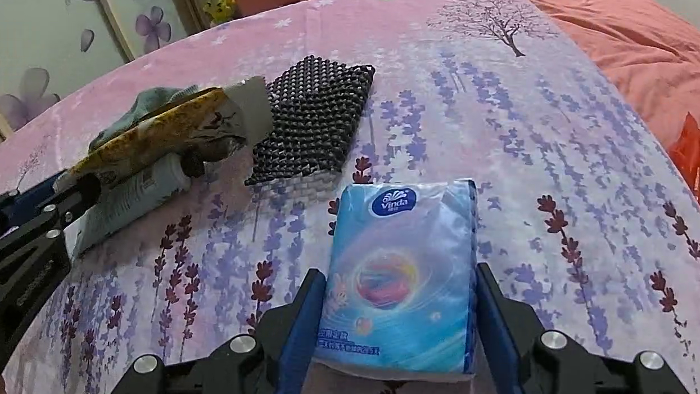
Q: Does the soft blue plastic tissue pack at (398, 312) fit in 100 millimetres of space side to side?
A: yes
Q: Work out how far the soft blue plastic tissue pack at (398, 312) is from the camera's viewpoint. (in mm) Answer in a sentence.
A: The soft blue plastic tissue pack at (398, 312) sits 101 millimetres from the camera.
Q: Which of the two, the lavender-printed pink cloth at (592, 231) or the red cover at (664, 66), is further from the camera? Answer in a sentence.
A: Comparing the red cover at (664, 66) and the lavender-printed pink cloth at (592, 231), the more distant object is the red cover.
